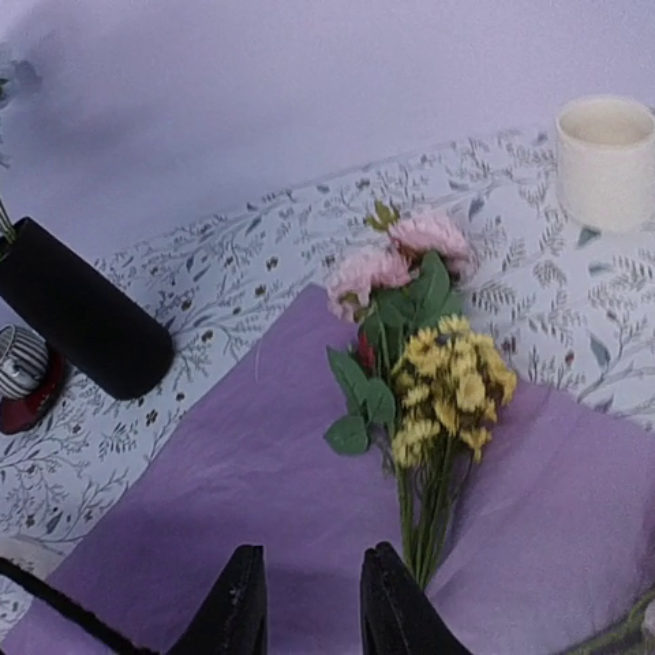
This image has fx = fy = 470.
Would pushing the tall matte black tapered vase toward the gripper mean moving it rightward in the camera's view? yes
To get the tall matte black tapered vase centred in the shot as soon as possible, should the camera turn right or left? left
